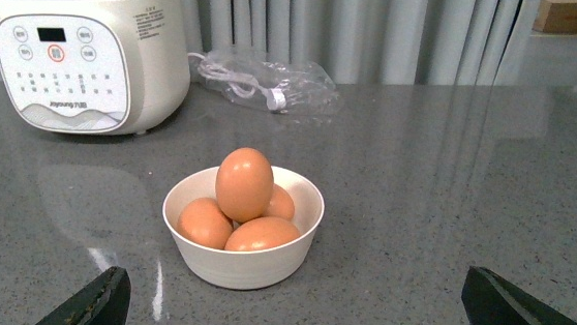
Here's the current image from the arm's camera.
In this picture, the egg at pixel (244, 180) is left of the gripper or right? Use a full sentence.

To bring the tool in line with the egg at pixel (244, 180), nudge it left.

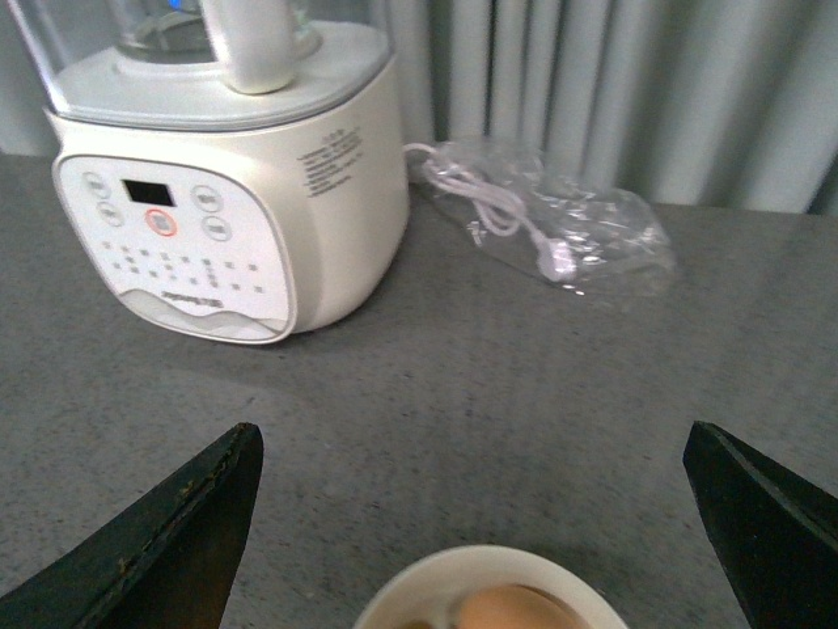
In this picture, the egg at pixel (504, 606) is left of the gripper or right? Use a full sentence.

To bring the tool in line with the egg at pixel (504, 606), nudge it right.

